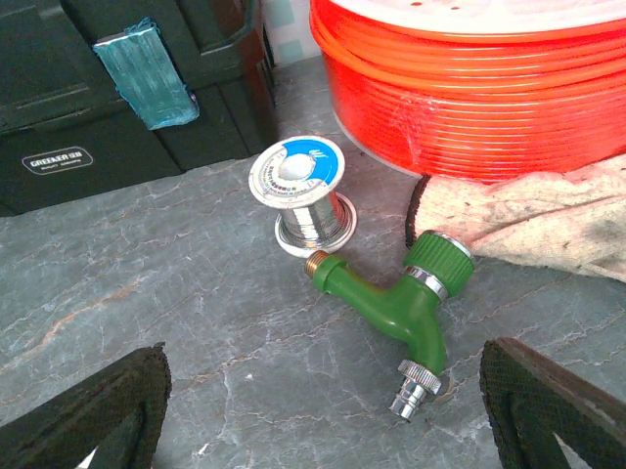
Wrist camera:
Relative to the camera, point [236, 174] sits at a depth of 35cm.
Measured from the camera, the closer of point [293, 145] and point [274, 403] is point [274, 403].
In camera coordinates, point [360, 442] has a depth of 20cm.
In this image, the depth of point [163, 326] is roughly 27cm.
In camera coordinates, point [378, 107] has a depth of 27cm.
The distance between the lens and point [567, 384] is 7cm.
